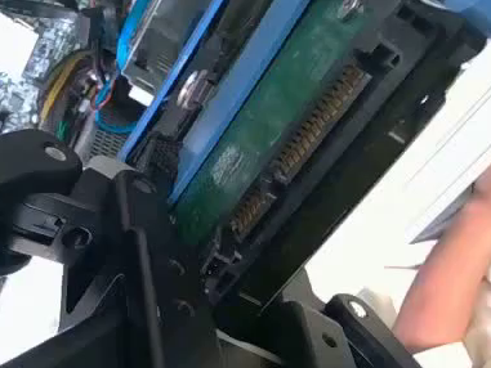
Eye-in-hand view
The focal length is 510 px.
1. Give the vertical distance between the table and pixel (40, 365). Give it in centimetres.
around 38.0 cm
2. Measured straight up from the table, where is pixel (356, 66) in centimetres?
around 34.1 cm
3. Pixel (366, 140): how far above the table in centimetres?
around 34.7 cm
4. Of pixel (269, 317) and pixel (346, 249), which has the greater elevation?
pixel (269, 317)
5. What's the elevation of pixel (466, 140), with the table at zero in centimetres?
around 0.0 cm
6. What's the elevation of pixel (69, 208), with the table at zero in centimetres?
around 33.6 cm
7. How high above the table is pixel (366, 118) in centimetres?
around 34.6 cm
